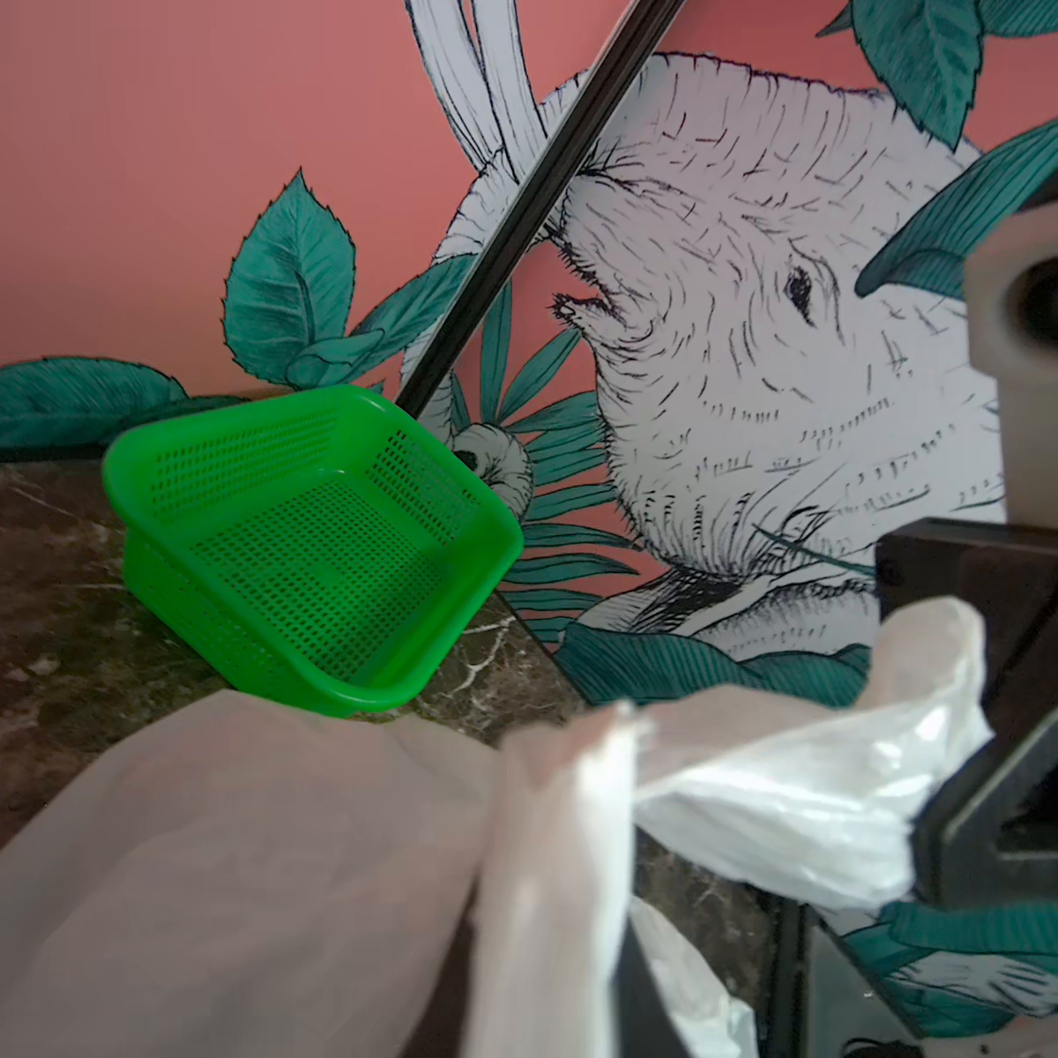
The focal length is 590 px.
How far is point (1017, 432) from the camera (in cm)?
15.0
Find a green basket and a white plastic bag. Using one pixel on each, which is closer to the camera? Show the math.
Green basket: pixel (323, 545), depth ≈ 60.9 cm
White plastic bag: pixel (799, 821), depth ≈ 9.0 cm
Depths: 9.0 < 60.9
Answer: white plastic bag
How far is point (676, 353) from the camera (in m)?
0.703
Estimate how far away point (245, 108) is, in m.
0.455
